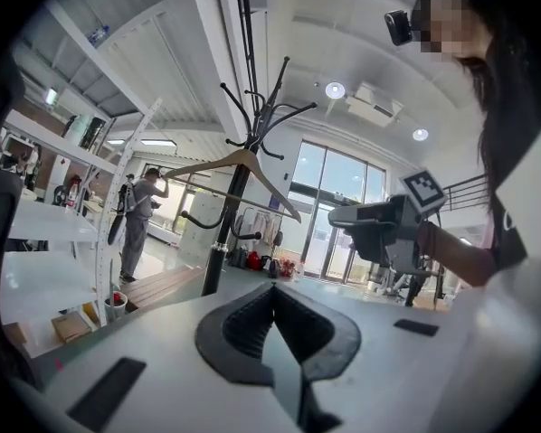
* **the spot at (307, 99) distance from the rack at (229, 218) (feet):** 17.6
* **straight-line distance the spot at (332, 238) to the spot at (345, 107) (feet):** 14.5
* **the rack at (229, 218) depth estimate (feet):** 1.4
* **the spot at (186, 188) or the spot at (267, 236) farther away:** spot at (186, 188)
